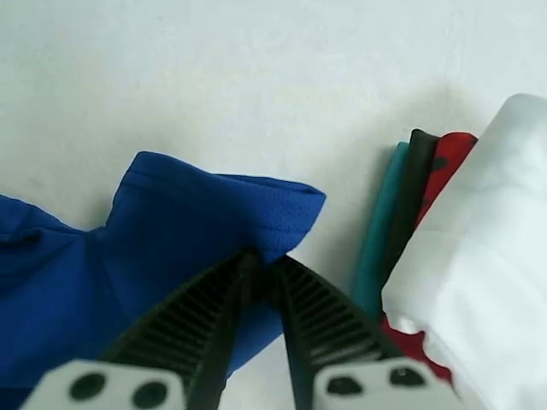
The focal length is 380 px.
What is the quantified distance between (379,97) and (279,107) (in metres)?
0.061

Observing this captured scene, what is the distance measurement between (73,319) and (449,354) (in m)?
0.155

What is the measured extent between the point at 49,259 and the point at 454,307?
175 mm

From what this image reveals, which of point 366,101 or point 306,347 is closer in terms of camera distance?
point 306,347

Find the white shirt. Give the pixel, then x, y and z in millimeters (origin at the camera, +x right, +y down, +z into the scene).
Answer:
(479,248), at (71, 15, 139)

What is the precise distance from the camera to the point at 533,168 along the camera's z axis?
159 mm

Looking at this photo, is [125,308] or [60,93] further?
[60,93]

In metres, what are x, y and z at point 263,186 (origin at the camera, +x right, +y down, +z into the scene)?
(-0.006, -0.006, 0.130)

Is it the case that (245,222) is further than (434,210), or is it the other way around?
(434,210)

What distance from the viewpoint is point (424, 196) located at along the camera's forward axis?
0.189m

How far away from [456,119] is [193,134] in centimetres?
15.7

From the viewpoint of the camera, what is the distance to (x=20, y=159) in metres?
0.200

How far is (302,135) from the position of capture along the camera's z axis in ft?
0.724

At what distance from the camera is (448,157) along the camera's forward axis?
188 mm

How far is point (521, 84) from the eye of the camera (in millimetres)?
243

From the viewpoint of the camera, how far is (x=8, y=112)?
0.202m

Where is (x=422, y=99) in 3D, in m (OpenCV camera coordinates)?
(0.085, -0.064, 0.233)

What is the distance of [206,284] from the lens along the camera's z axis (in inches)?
4.43
